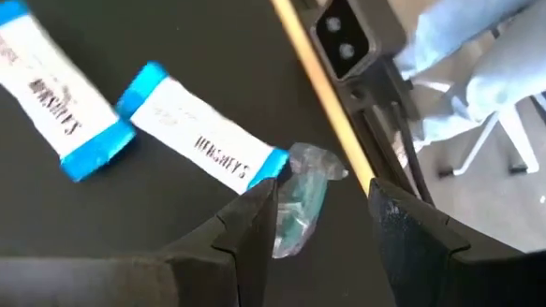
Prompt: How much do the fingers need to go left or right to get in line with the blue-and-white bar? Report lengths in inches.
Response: 2.3 inches to the left.

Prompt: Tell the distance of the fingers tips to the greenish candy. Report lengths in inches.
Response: 2.1 inches.

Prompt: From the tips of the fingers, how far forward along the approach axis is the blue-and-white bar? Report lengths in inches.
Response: 2.1 inches.

